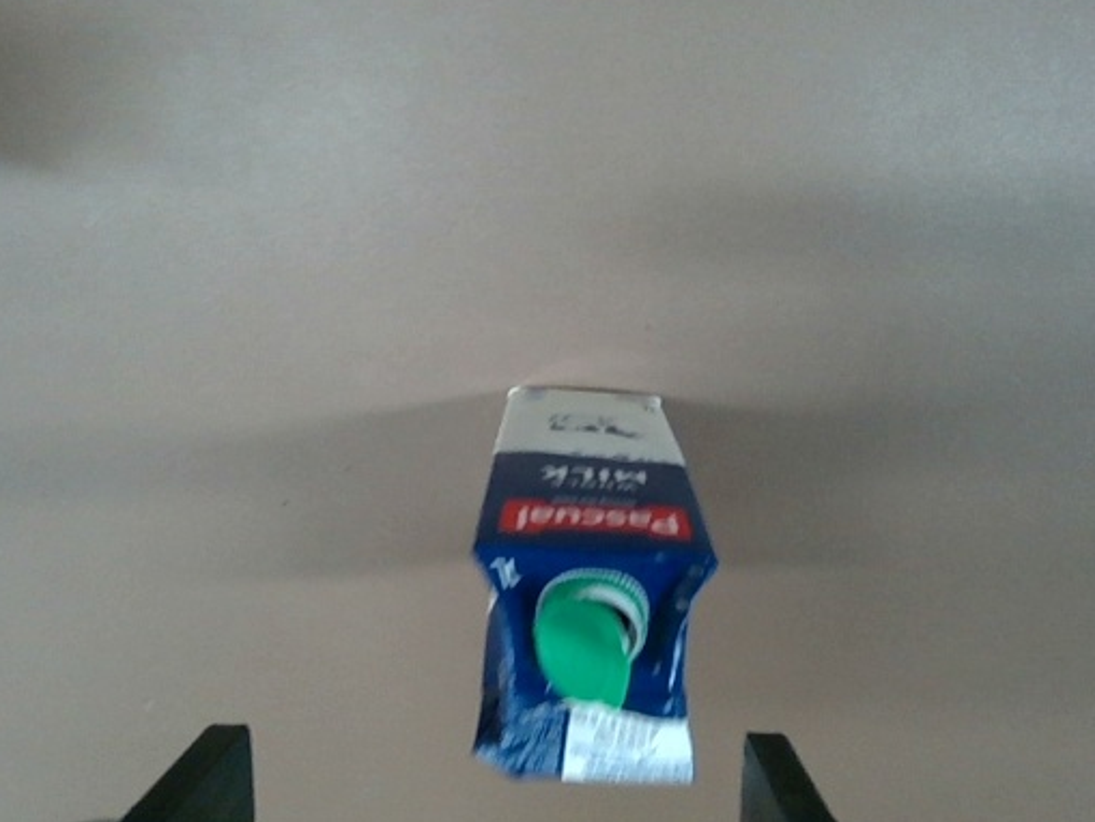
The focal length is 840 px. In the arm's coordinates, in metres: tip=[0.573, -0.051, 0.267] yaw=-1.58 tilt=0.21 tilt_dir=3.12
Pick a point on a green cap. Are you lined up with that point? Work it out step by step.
Green cap: pixel (594, 610)
Going straight down, the gripper lands at: (514, 603)
Offset right in the image ≈ 0.022 m
Offset up in the image ≈ 0.003 m
Image right, in the arm's axes = (cos(yaw), sin(yaw)) = (cos(-1.58), sin(-1.58)) = (-0.009, -1.000)
Image up, in the arm's axes = (-sin(yaw), cos(yaw)) = (1.000, -0.009)
Move = offset right × image right + offset up × image up = 0.022 × (-0.009, -1.000) + 0.003 × (1.000, -0.009) = (0.003, -0.022) m
Target = tip + move = (0.573, -0.051) + (0.003, -0.022) = (0.576, -0.073) m
Distance to move = √(0.003² + (-0.022)²) = 0.022 m
Lined up (within 0.02 m)? 0.022 ≥ 0.02, so no
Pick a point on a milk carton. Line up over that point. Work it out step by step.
Milk carton: pixel (594, 551)
Going straight down, the gripper lands at: (514, 603)
Offset right in the image ≈ 0.023 m
Offset up in the image ≈ 0.015 m
Image right, in the arm's axes = (cos(yaw), sin(yaw)) = (cos(-1.58), sin(-1.58)) = (-0.009, -1.000)
Image up, in the arm's axes = (-sin(yaw), cos(yaw)) = (1.000, -0.009)
Move = offset right × image right + offset up × image up = 0.023 × (-0.009, -1.000) + 0.015 × (1.000, -0.009) = (0.015, -0.023) m
Target = tip + move = (0.573, -0.051) + (0.015, -0.023) = (0.588, -0.074) m
Distance to move = √(0.015² + (-0.023)²) = 0.027 m
Lined up to begin with (within 0.02 m)? 0.027 ≥ 0.02, so no
